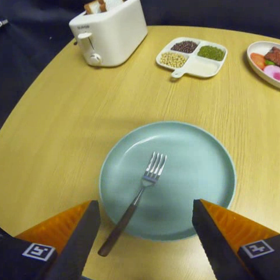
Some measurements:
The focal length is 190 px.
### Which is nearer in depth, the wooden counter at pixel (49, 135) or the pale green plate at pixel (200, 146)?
pale green plate

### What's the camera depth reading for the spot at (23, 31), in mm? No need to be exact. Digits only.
648

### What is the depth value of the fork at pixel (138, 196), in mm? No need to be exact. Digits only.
272

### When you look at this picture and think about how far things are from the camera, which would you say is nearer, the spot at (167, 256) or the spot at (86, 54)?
spot at (167, 256)

